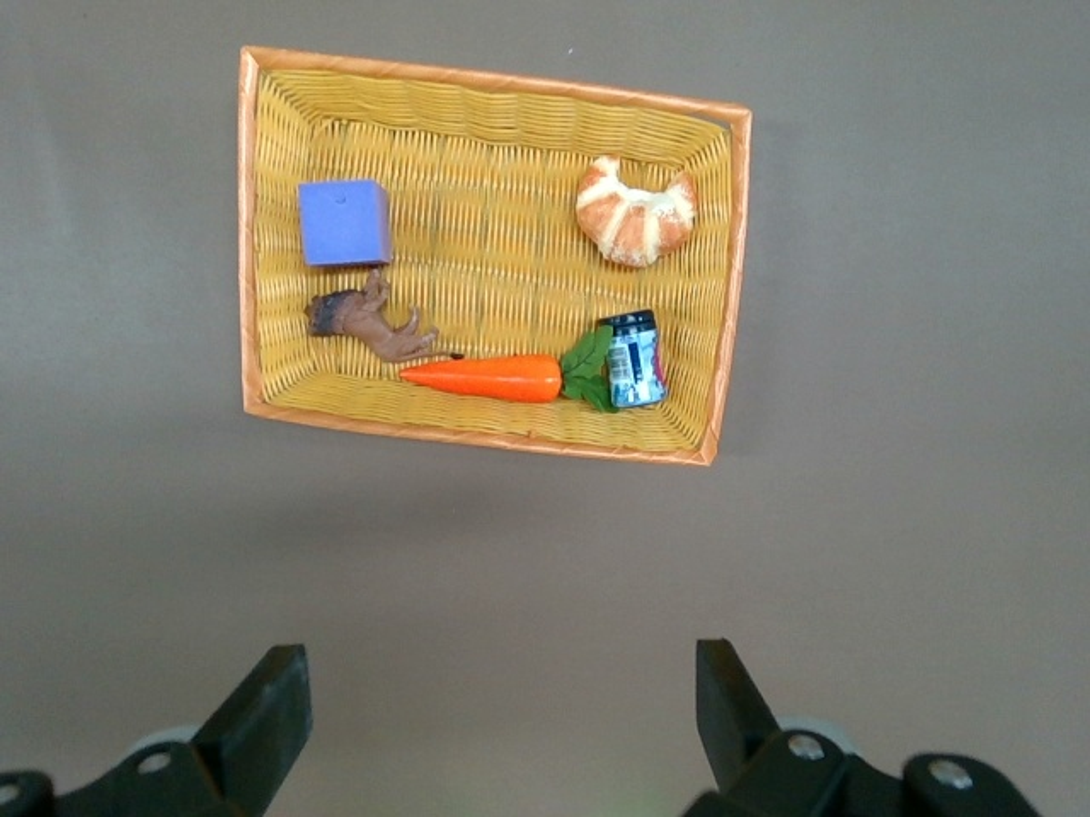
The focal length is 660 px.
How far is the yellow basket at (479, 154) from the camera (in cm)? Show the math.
Actual size ~ 39.8 cm
Edge pixels: (241, 232), (740, 286)
Size in pixels = sqrt((740 - 241)**2 + (286 - 232)**2) = 502 px
Depth = focal length * actual size / size in pixels = 660 * 39.8 / 502 = 52.3 cm
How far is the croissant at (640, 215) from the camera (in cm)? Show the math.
Actual size ~ 9.6 cm
Edge pixels: (577, 202), (692, 226)
Size in pixels = sqrt((692 - 577)**2 + (226 - 202)**2) = 117 px
Depth = focal length * actual size / size in pixels = 660 * 9.6 / 117 = 54.2 cm
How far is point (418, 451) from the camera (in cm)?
60.9
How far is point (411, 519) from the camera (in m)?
0.618
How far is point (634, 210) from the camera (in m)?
0.532
